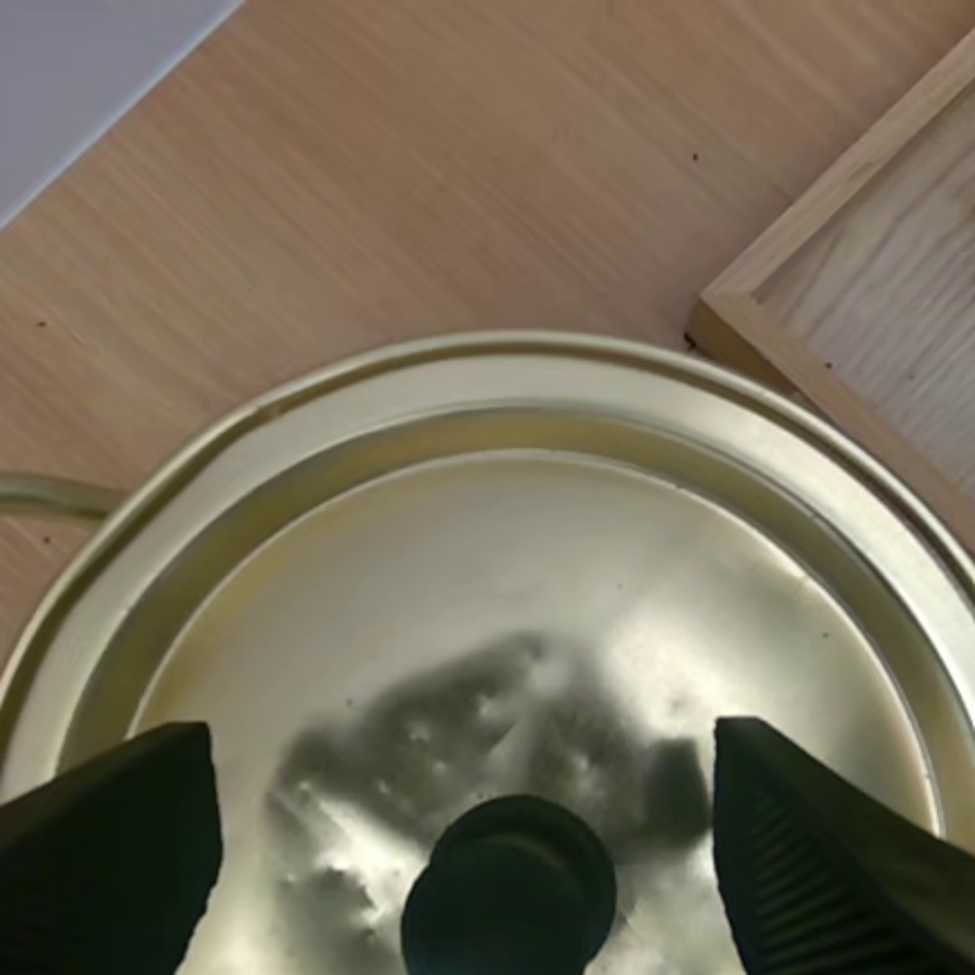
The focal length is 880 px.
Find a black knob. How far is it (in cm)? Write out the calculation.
Pixel: (510, 915)
Edges: (424, 868), (588, 962)
Size in pixels = sqrt((588 - 424)**2 + (962 - 868)**2) = 189 px
True size ~ 2.3 cm
Depth = focal length * true size / size in pixels = 880 * 2.3 / 189 = 10.7 cm
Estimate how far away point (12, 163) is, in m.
0.219
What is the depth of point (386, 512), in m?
0.142
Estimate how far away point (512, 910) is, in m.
0.104
